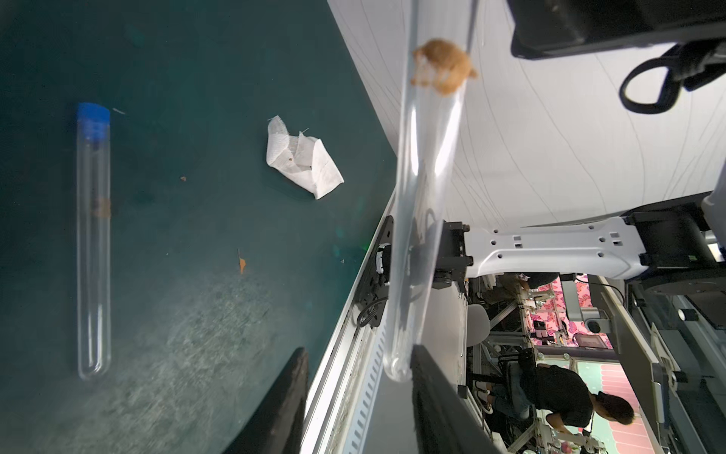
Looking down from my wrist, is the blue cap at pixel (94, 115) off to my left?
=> yes
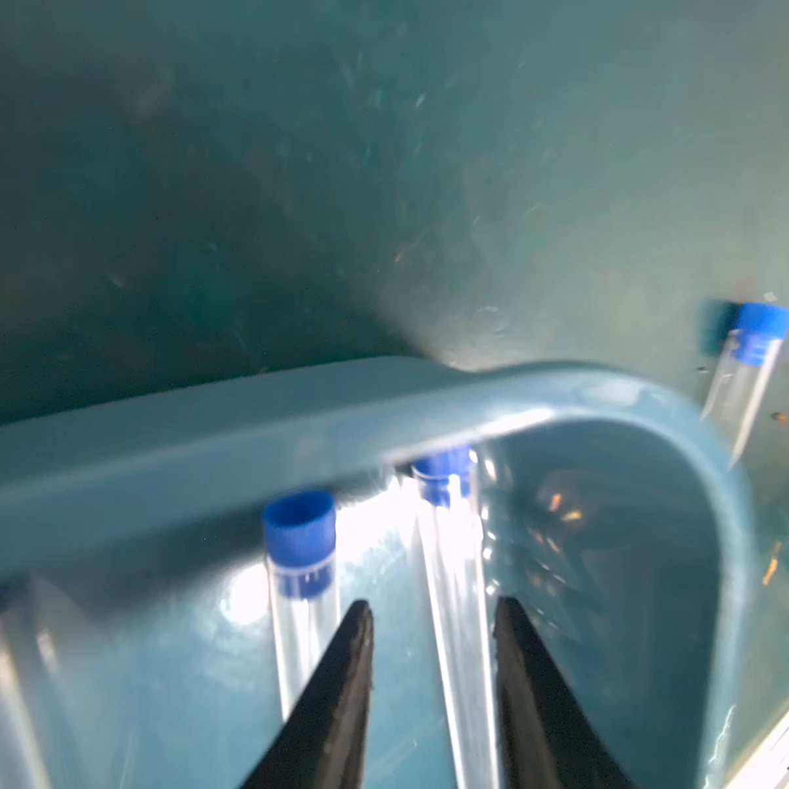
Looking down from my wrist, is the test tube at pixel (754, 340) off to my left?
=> no
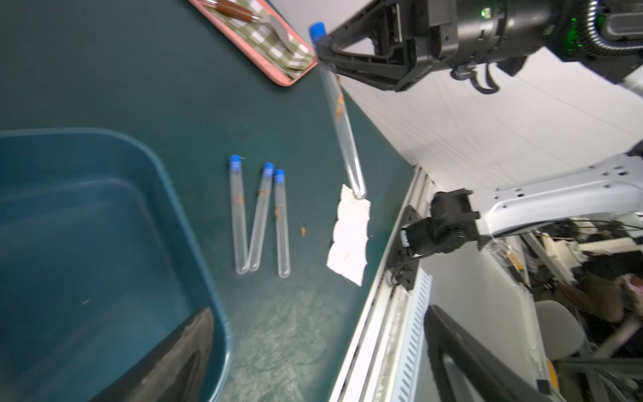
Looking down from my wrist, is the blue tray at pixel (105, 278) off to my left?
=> yes
